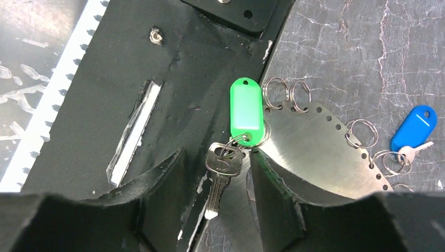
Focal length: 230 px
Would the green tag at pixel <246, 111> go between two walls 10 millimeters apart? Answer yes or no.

no

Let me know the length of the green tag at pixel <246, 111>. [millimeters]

46 millimeters

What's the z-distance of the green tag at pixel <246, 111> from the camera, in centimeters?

14.8 centimeters

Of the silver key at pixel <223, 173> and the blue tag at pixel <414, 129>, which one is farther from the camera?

the blue tag

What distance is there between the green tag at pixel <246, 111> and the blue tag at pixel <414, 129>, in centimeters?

13.5 centimeters

